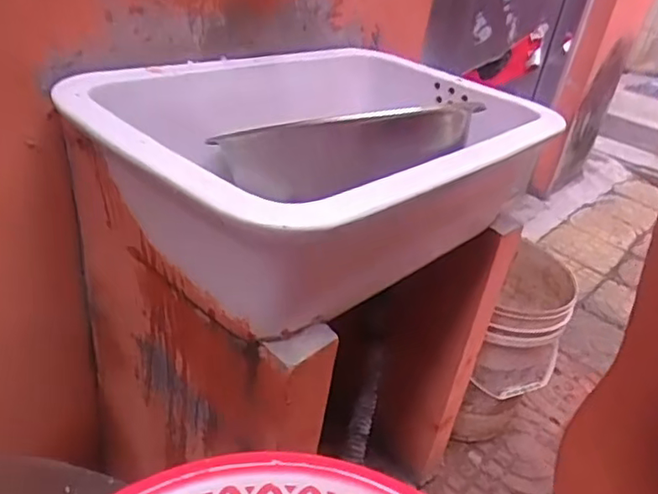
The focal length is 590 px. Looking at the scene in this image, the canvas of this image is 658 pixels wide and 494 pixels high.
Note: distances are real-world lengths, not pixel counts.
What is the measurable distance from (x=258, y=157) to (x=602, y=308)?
145.0 cm

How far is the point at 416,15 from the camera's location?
1078 mm

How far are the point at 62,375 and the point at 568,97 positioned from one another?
172.0 cm

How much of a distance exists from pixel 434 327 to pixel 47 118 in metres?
0.691

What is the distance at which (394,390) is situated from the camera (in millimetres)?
1064

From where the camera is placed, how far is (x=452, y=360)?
3.532ft

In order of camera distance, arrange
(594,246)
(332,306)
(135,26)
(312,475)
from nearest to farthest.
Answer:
(312,475)
(332,306)
(135,26)
(594,246)

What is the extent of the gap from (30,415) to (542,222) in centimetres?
175.0

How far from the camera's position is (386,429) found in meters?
1.083

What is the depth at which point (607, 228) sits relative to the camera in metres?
2.168

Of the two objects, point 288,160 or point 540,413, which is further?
point 540,413

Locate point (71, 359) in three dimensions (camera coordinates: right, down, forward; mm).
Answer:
(-405, 176, 918)

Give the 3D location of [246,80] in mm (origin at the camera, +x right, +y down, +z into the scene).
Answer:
(-111, -224, 788)

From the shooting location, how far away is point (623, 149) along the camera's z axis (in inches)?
100.21

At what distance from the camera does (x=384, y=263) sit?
0.642 meters

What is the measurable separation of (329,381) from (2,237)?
427mm

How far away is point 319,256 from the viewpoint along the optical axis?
0.547m

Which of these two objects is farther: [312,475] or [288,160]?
[288,160]

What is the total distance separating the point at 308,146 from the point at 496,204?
1.122ft

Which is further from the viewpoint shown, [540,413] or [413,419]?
[540,413]

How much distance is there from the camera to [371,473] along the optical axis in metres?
0.475

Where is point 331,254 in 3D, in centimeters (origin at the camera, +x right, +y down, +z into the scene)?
(0.3, 0.8, 55.7)

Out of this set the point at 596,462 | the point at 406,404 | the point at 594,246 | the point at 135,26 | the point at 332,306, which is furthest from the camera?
the point at 594,246
